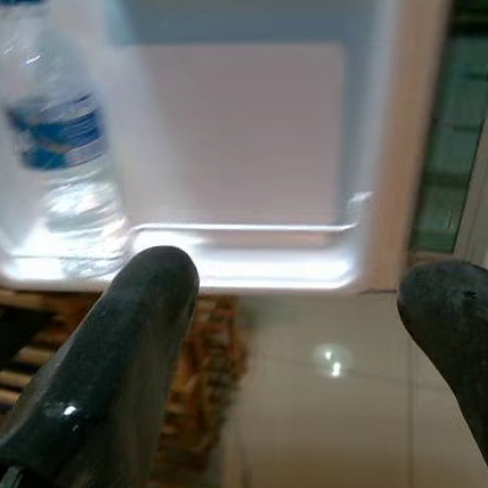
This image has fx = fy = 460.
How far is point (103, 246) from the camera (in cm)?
36.7
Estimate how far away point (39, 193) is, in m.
0.357
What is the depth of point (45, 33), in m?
0.303
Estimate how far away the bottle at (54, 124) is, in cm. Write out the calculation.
True size ≈ 6.3 cm
Opposite edges: (14, 136), (101, 112)
Size in the image = √((101 - 14)² + (136 - 112)²) = 90 px
Distance = focal length · true size / size in the image = 460 · 6.3 / 90 = 32.2 cm
